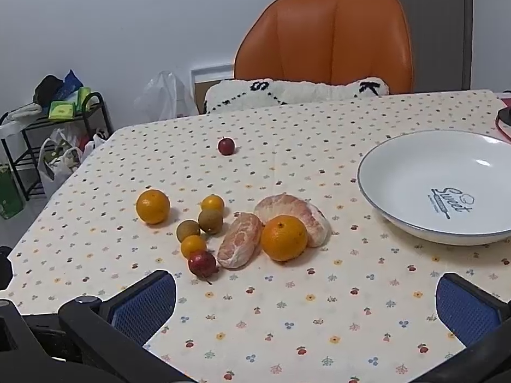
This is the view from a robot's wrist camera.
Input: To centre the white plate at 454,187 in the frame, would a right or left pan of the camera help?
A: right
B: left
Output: A
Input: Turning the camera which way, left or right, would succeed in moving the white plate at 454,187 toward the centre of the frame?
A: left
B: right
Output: B
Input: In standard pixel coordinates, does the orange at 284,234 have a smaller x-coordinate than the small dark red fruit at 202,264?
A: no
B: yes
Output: A
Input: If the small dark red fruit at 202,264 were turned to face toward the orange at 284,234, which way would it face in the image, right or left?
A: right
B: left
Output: A
